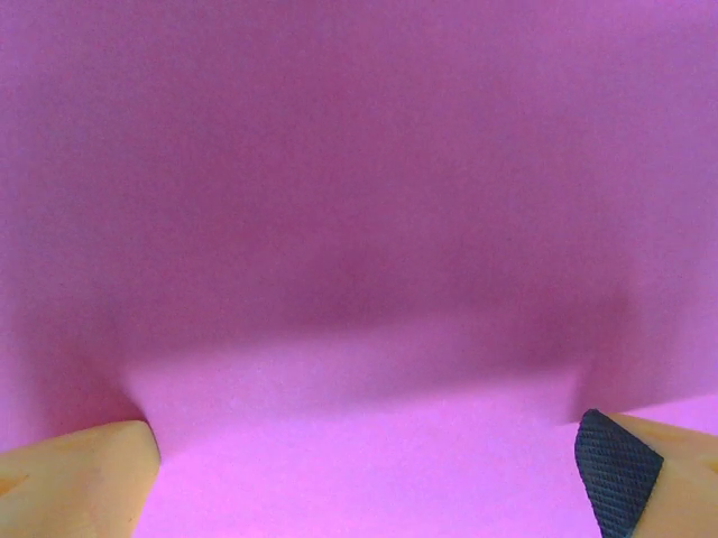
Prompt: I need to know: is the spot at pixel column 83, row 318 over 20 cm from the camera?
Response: nope

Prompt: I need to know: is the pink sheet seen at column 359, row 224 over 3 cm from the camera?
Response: yep

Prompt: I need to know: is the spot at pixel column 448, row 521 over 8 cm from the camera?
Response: yep

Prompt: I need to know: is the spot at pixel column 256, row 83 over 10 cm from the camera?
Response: nope

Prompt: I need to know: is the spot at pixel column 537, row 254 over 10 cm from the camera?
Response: nope

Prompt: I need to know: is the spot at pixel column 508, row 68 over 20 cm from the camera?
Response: nope

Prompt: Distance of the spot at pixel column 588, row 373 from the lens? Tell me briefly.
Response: Roughly 9.5 cm.

